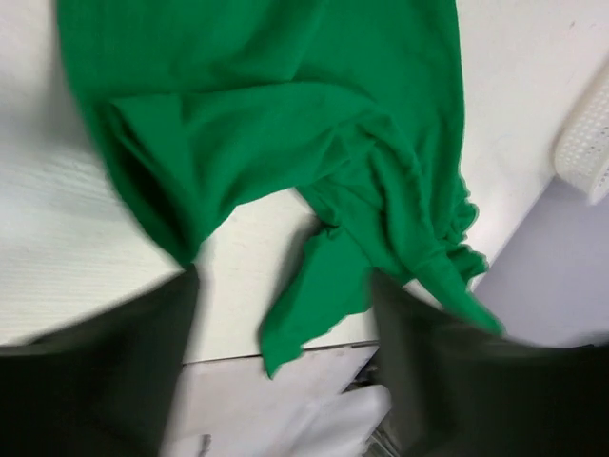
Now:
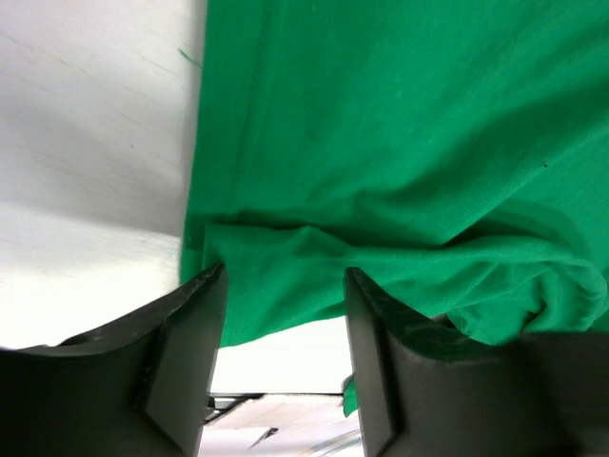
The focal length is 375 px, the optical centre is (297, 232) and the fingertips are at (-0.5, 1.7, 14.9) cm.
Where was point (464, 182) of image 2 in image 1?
[280, 28]
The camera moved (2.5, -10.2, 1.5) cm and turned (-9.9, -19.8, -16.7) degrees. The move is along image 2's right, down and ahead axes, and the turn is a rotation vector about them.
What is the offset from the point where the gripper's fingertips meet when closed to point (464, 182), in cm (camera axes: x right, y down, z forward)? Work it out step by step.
Match in image 1: (280, 28)
Lens distortion: small
Without the rotation = (280, 28) rotated by (9.9, 19.8, 16.7) degrees = (503, -61)
Shift in y = -61 - 182 = -243 px
Pixels from centre = -61 - 232 = -293 px
Depth = (focal length * move down - pixels from centre * move ahead) / shift = (375 * (-10.2) - (-293) * 1.5) / (-243) = (-3825 - (-439.5)) / (-243) = -3385.5 / (-243) = 13.9 cm
Right of the camera = (x - centre x) * depth / focal length = (464 - 297) * 13.9 / 375 = 6.2 cm
Down from the camera = (y - centre y) * depth / focal length = (182 - 232) * 13.9 / 375 = -1.9 cm
Offset = (right, down, depth) - fingertips = (6.2, -1.9, 13.9) - (-0.5, 1.7, 14.9) = (6.7, -3.6, -1.0) cm
Between the fingers? no
